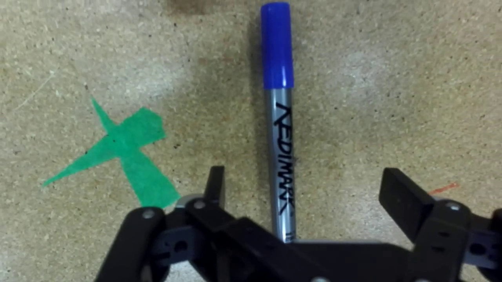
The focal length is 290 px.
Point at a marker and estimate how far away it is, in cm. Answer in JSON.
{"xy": [276, 18], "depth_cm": 15.2}
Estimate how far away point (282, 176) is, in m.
0.170
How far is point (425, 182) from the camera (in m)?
0.193
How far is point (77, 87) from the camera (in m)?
0.158
